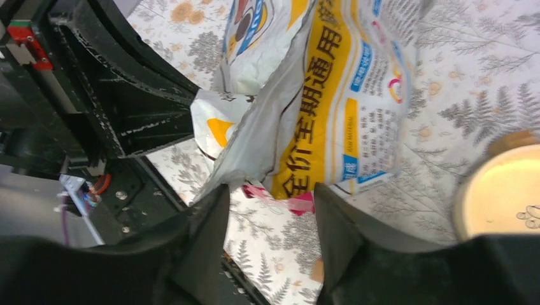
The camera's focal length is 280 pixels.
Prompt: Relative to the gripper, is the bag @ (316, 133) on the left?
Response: No.

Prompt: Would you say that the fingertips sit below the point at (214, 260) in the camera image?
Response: No.

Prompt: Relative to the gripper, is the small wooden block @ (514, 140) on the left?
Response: No.

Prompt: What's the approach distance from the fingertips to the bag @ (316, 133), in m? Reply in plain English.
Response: I'd say 0.030 m.

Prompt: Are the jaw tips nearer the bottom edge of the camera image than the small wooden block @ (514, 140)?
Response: Yes.

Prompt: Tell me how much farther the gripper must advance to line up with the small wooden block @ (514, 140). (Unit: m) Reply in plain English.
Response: 0.087 m along the approach axis.

